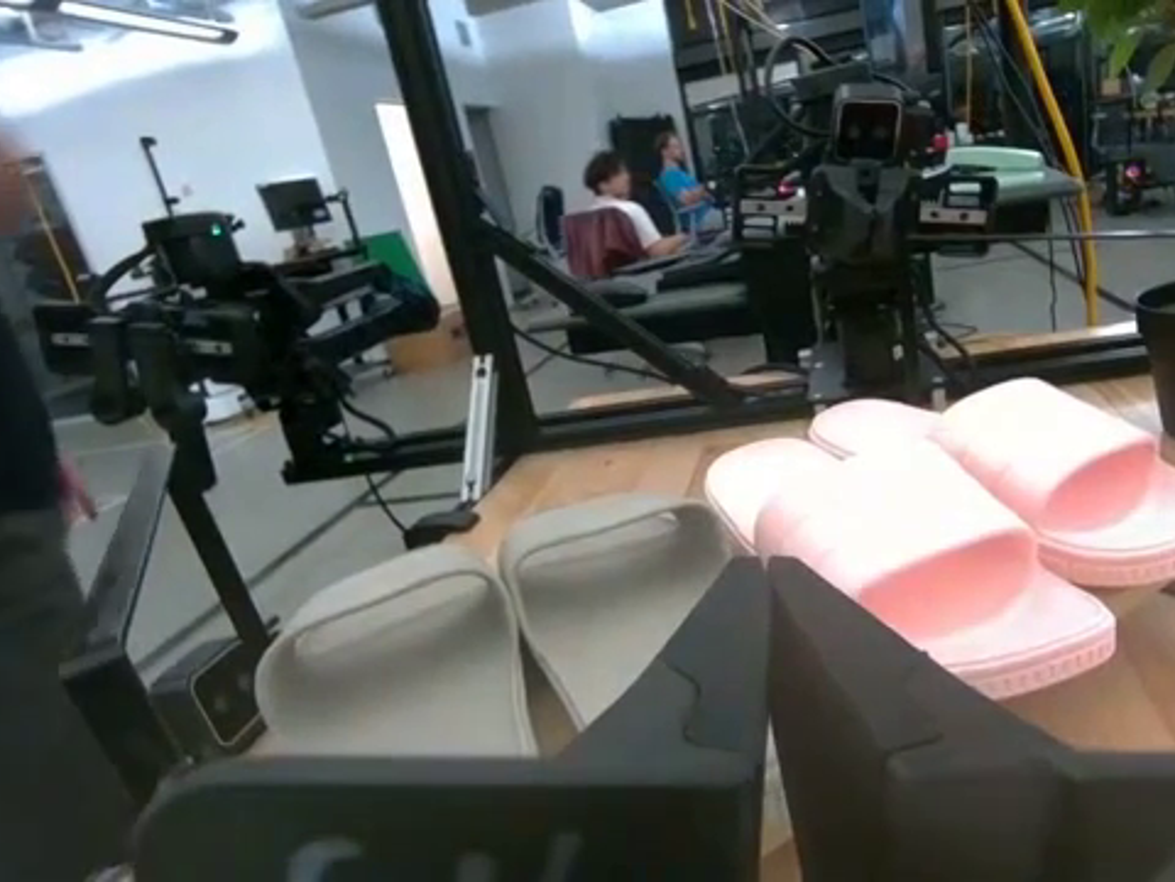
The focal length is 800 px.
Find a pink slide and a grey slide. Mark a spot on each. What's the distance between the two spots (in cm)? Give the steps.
Pink slide: pixel (892, 525), depth ≈ 31.6 cm
Grey slide: pixel (392, 682), depth ≈ 31.3 cm
Gap across the image ≈ 20.8 cm
Depth gap = 31.6 - 31.3 = 0.3 cm
Straight-line distance = √(gap across the image² + depth gap²) = √(20.8² + 0.3²) = 20.8 cm
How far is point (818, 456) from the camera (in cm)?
46.5
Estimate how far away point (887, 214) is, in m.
0.534
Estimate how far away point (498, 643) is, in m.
0.328
